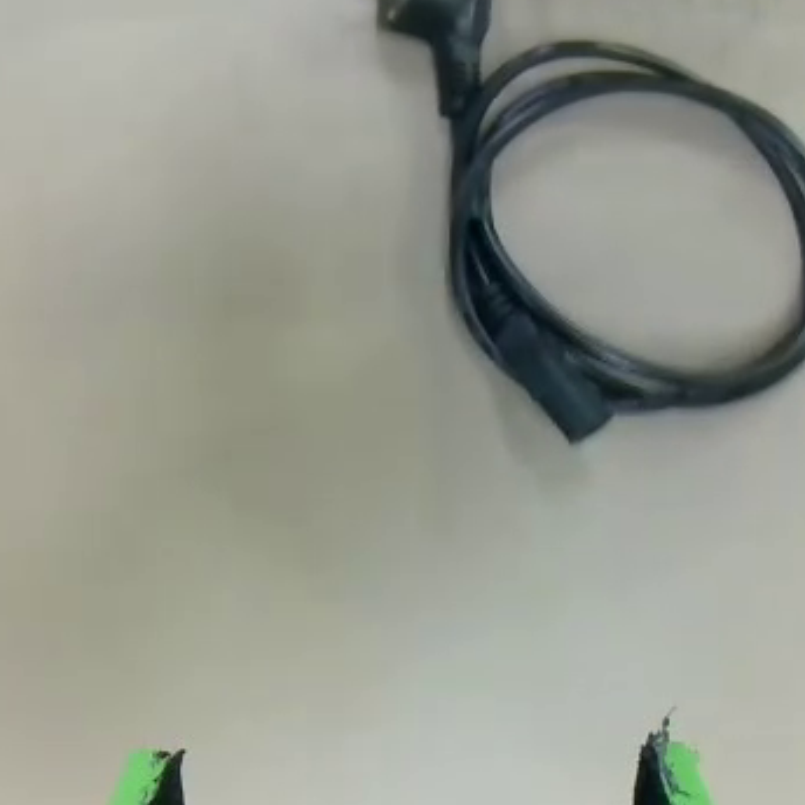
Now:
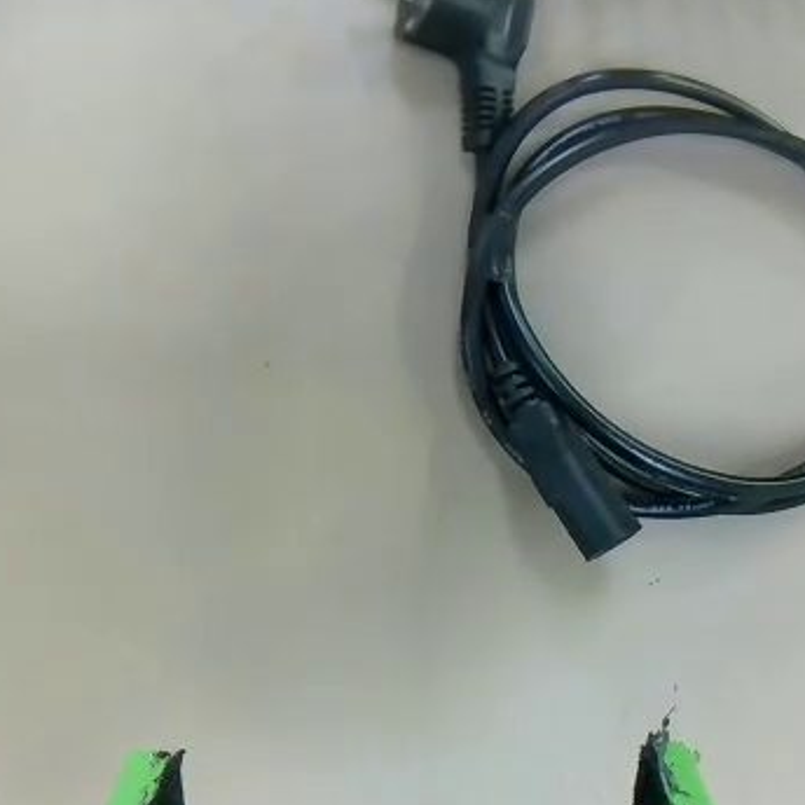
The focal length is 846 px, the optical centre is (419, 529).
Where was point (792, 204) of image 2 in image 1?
[721, 148]
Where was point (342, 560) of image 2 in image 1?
[362, 463]
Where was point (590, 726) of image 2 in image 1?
[586, 599]
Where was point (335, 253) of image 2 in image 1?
[340, 207]
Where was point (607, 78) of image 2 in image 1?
[557, 49]
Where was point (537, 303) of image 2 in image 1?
[511, 237]
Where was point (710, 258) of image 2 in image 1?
[654, 196]
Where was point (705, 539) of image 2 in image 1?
[670, 430]
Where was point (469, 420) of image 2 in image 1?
[461, 341]
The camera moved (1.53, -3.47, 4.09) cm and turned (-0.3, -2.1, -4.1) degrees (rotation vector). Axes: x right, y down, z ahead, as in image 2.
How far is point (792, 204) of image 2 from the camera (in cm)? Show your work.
Match in image 1: (721, 148)
Lens distortion: too large to triangulate
Depth by eye ≈ 25.5 cm
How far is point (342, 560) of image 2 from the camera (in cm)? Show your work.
Match in image 1: (362, 463)
Lens distortion: small
With the camera's turn undone = (362, 463) rotated by (0.3, 2.1, 4.1) degrees = (398, 456)
Parallax in y = 456 - 560 = -104 px
Pixels from centre = 456 - 529 = -73 px
Depth = (focal length · move down - pixels from centre · move ahead) / parallax = (846 · (-3.47) - (-73) · 4.09) / (-104) = (-2935.62 - (-298.57)) / (-104) = -2637.05 / (-104) = 25.4 cm
